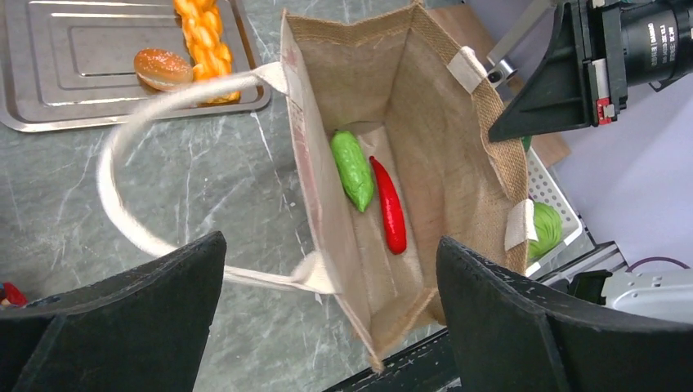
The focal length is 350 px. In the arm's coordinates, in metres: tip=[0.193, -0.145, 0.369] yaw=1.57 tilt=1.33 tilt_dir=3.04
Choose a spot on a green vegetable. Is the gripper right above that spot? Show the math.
Green vegetable: pixel (353, 171)
Going straight down, the gripper lands at: (239, 316)
Offset right in the picture ≈ 0.110 m
Offset up in the picture ≈ 0.176 m
Picture right, in the arm's axes = (cos(yaw), sin(yaw)) = (cos(1.57), sin(1.57)) = (0.001, 1.000)
Picture up, in the arm's axes = (-sin(yaw), cos(yaw)) = (-1.000, 0.001)
Move = offset right × picture right + offset up × picture up = 0.110 × (0.001, 1.000) + 0.176 × (-1.000, 0.001) = (-0.176, 0.110) m
Goal = tip + move = (0.193, -0.145) + (-0.176, 0.110) = (0.017, -0.035) m
Length of the move = √((-0.176)² + 0.110²) = 0.208 m
Lined up (within 0.02 m)? 0.208 ≥ 0.02, so no
